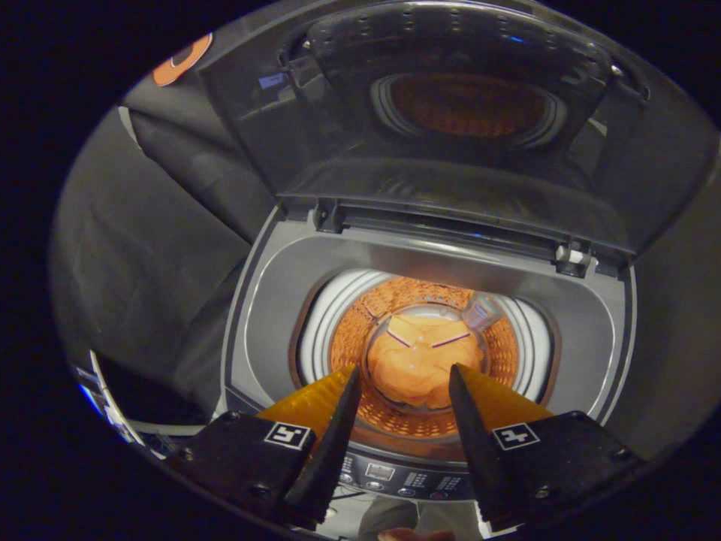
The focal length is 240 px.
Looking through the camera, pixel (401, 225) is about 20 centimetres away.
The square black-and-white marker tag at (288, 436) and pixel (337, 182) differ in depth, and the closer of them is the square black-and-white marker tag at (288, 436).
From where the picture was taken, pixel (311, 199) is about 24 centimetres away.
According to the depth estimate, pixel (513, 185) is 14 centimetres from the camera.
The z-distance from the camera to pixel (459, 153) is 14 centimetres.
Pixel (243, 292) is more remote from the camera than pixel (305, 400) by 12 centimetres.
